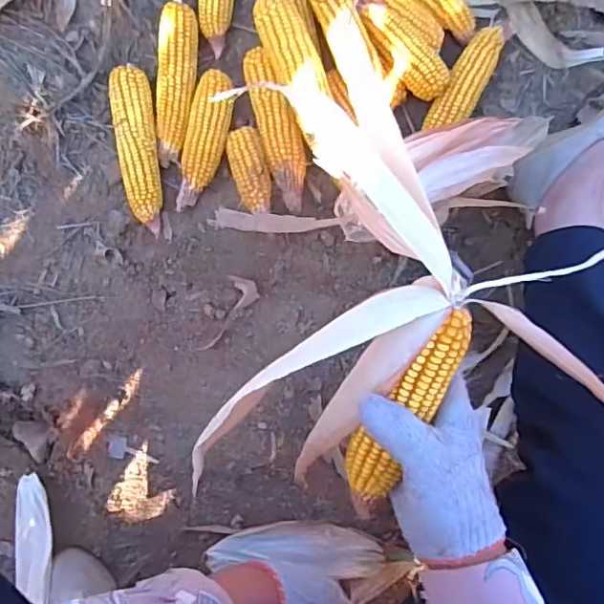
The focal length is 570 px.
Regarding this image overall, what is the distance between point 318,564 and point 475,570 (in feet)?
1.172

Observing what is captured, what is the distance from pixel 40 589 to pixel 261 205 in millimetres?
510

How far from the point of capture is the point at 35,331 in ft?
2.265

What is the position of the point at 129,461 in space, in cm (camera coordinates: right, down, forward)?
(-20.7, 19.1, 68.0)

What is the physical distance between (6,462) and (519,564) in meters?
0.601

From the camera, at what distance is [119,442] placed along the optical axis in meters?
0.682

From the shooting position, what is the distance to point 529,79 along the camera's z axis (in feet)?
2.354

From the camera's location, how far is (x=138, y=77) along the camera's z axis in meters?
0.665

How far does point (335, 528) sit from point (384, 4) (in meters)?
0.626

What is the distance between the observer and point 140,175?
26.05 inches

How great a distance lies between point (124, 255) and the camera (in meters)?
0.681

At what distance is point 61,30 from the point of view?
0.682 meters

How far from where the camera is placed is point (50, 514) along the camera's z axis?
673 millimetres

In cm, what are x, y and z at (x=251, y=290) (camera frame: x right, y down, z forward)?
(-6.1, -1.4, 68.4)

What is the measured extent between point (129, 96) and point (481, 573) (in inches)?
23.45

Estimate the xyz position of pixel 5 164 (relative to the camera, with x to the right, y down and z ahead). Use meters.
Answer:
(-0.364, -0.168, 0.693)

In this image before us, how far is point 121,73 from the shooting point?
25.89 inches

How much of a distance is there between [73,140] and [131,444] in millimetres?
378
